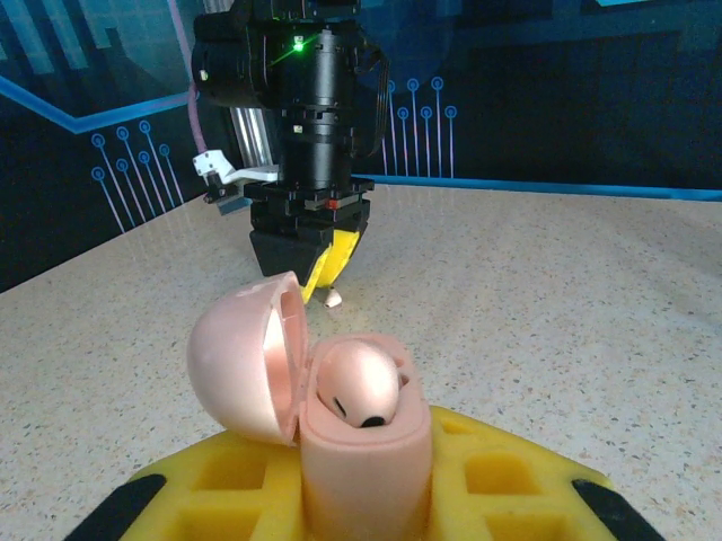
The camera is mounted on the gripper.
[request] Which is further off, point (410, 126) or point (432, 307)?
[reply] point (410, 126)
[request] Which is farther away in this picture, point (454, 438) or point (680, 33)?
[reply] point (680, 33)
[request] does point (38, 73) exceed 49 in in distance from the camera
[reply] no
[request] I want to know how far point (721, 281) is from the camera. [inches] No need to be exact.
[reply] 14
[request] Need depth of point (540, 234) from the camera. [inches] No need to be exact.
[reply] 18
[request] Point (721, 281) is how far from point (540, 234), in inches? No need to be exact.
[reply] 6
